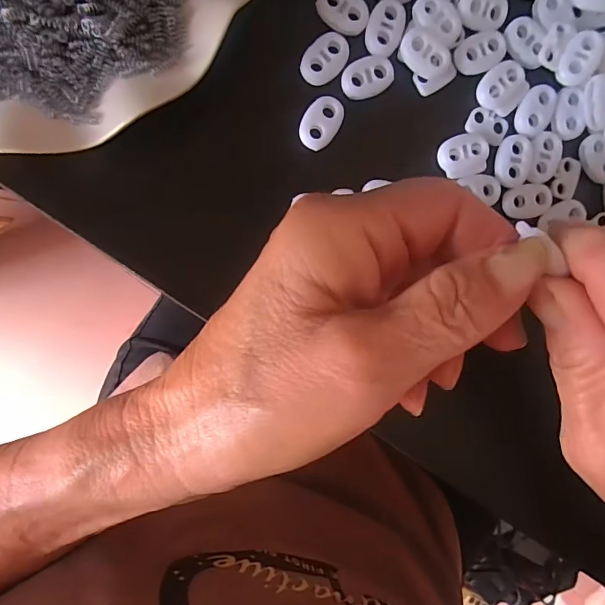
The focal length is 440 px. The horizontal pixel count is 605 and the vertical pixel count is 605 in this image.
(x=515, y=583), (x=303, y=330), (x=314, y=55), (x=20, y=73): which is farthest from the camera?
(x=515, y=583)

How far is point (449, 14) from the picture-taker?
0.182 meters

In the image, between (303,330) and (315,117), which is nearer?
(303,330)

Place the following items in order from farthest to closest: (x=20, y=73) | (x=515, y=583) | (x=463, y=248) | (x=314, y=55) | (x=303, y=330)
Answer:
1. (x=515, y=583)
2. (x=314, y=55)
3. (x=20, y=73)
4. (x=463, y=248)
5. (x=303, y=330)

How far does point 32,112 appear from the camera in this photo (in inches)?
6.32

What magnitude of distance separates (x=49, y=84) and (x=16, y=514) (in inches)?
5.73

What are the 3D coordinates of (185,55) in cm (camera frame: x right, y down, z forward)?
(-4.4, -9.3, 16.5)

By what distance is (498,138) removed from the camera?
0.646 ft

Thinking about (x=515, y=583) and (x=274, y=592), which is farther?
(x=515, y=583)

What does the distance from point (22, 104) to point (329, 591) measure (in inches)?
8.98

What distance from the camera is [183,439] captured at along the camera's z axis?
115mm

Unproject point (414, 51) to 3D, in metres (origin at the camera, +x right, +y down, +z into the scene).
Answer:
(0.047, -0.105, 0.183)

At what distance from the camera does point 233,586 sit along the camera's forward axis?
165mm

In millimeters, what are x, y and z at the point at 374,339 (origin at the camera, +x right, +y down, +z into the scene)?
(17, 9, 102)

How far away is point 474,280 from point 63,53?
15.7 centimetres

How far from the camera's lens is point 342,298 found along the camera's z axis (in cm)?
11.2

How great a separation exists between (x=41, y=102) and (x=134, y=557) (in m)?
0.170

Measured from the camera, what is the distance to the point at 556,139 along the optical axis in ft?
0.642

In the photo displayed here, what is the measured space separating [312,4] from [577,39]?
0.375 ft

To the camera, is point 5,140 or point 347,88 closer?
point 5,140

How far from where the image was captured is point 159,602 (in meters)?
0.146

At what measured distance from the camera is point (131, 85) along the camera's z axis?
0.530 feet

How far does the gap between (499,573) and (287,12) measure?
74.9 centimetres
